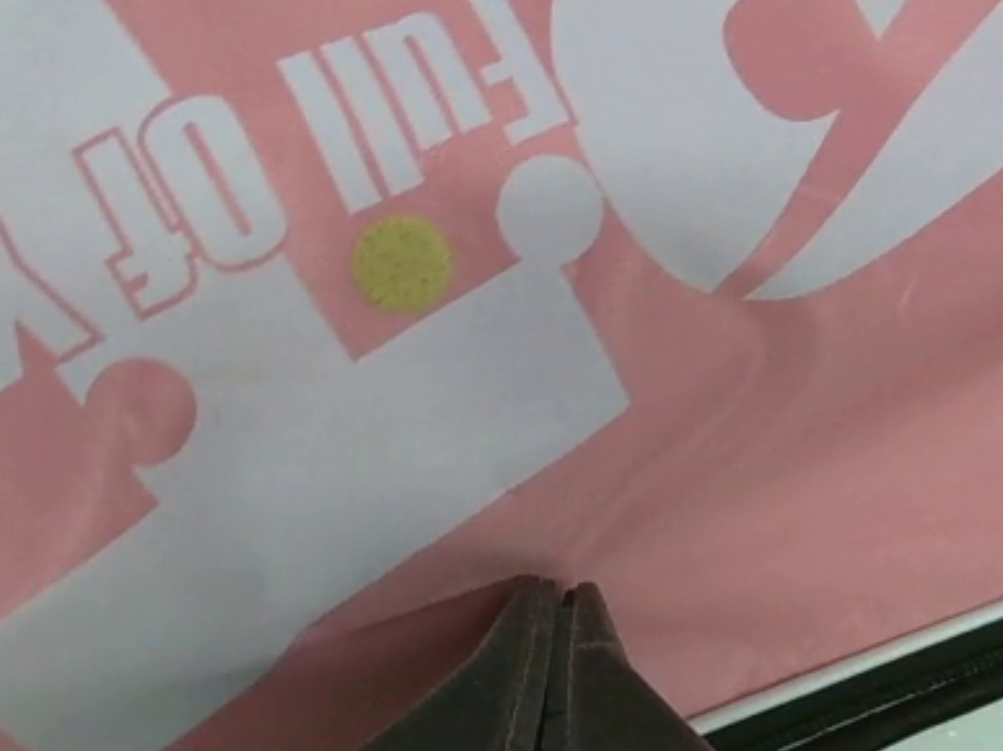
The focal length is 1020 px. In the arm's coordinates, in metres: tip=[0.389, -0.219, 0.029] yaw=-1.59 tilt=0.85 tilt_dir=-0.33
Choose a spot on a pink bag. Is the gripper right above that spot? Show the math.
Pink bag: at (830, 247)
Where the gripper would land: (548, 599)
Offset right in the picture: about 0.046 m
Offset up in the picture: about 0.054 m
Picture right, in the arm's axes = (cos(yaw), sin(yaw)) = (cos(-1.59), sin(-1.59)) = (-0.019, -1.000)
Picture up, in the arm's axes = (-sin(yaw), cos(yaw)) = (1.000, -0.019)
Move = offset right * picture right + offset up * picture up = 0.046 * (-0.019, -1.000) + 0.054 * (1.000, -0.019) = (0.053, -0.047) m
Goal = tip + move = (0.389, -0.219) + (0.053, -0.047) = (0.442, -0.266) m
Length of the move = sqrt(0.053^2 + (-0.047)^2) = 0.071 m
Lined up (within 0.02 m)? 0.071 >= 0.02, so no
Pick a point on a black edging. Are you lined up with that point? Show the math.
Black edging: at (812, 736)
Where the gripper would land: (548, 599)
Offset right in the picture: about 0.051 m
Offset up in the picture: about -0.029 m
Picture right, in the arm's axes = (cos(yaw), sin(yaw)) = (cos(-1.59), sin(-1.59)) = (-0.019, -1.000)
Picture up, in the arm's axes = (-sin(yaw), cos(yaw)) = (1.000, -0.019)
Move = offset right * picture right + offset up * picture up = 0.051 * (-0.019, -1.000) + (-0.029) * (1.000, -0.019) = (-0.030, -0.050) m
Goal = tip + move = (0.389, -0.219) + (-0.030, -0.050) = (0.359, -0.269) m
Length of the move = sqrt((-0.030)^2 + (-0.050)^2) = 0.058 m
Lined up (within 0.02 m)? 0.058 >= 0.02, so no
